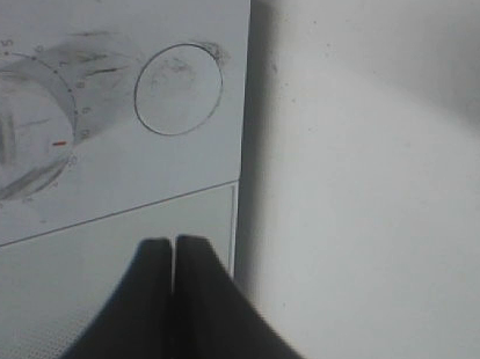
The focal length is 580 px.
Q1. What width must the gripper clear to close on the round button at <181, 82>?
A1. Roughly 3.4 centimeters.

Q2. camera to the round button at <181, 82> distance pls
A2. That's 20.5 centimeters.

